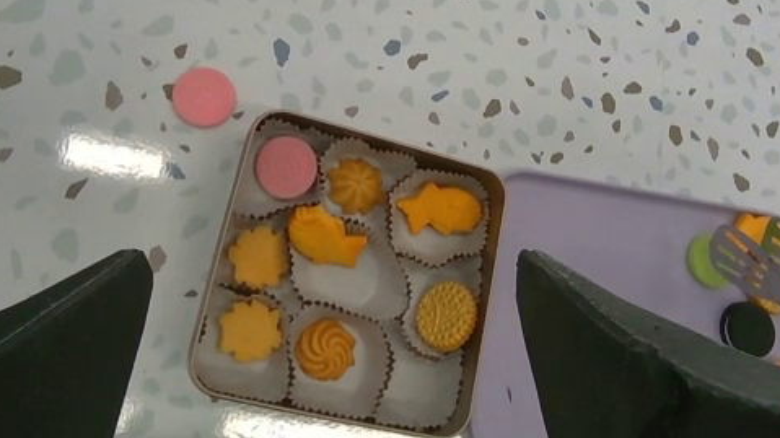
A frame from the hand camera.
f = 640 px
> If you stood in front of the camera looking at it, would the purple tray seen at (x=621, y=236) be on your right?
No
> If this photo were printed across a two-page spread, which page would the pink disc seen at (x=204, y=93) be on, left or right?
Left
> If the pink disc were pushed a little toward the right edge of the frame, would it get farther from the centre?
No
